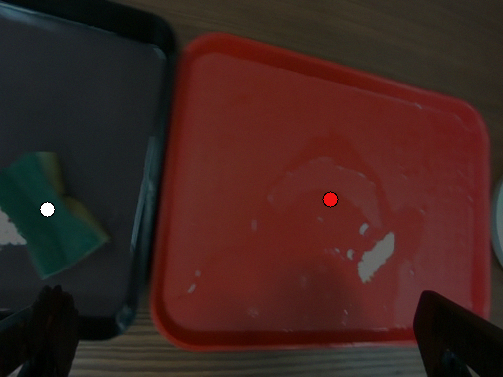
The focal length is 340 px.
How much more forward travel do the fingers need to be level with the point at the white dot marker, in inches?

6.1

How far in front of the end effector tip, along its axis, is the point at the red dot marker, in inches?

10.1

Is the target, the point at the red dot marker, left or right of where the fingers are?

right

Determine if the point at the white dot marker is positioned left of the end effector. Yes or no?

Yes

